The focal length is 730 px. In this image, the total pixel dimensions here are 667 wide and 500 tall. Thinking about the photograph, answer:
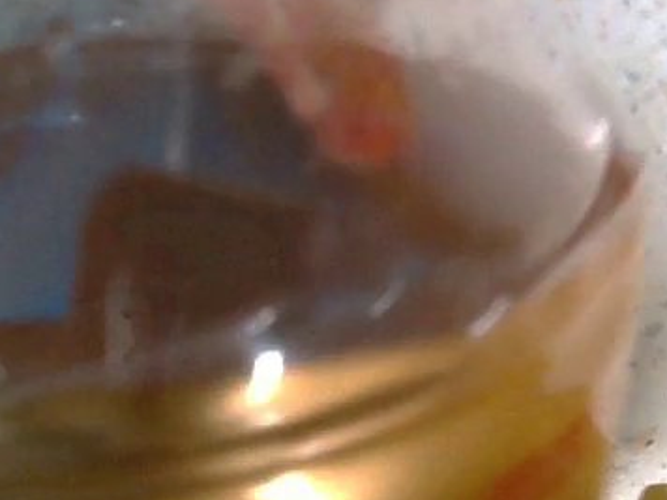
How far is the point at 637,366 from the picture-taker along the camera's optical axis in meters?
0.10

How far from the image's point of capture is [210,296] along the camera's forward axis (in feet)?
0.28

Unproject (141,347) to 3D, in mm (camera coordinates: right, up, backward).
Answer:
(-22, -11, -83)

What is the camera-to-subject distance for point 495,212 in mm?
84

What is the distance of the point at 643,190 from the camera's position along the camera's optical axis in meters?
0.09

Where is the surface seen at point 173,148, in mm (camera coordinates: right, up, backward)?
(-18, 11, -79)

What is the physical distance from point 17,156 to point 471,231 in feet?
0.17

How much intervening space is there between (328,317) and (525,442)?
3.5 cm

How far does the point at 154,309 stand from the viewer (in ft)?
0.27

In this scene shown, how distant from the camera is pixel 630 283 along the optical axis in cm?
9.1

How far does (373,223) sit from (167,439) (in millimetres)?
35

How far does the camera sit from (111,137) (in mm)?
78

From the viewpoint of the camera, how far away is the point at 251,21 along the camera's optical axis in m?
0.08

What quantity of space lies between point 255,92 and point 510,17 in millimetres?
28

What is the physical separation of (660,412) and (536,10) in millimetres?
57

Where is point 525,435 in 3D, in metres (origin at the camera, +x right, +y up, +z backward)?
(0.026, -0.025, -0.099)

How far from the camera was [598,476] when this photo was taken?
0.347ft
